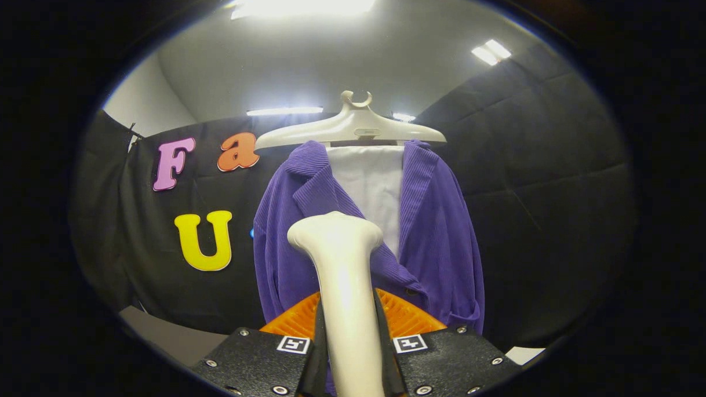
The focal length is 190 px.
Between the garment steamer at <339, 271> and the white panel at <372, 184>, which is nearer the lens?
garment steamer

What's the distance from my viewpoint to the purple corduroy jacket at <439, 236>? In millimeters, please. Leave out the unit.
267

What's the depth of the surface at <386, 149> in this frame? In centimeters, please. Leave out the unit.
31

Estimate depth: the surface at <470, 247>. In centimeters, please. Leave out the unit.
28

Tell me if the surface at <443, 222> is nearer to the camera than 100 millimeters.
no

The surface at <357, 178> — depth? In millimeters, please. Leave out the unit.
288

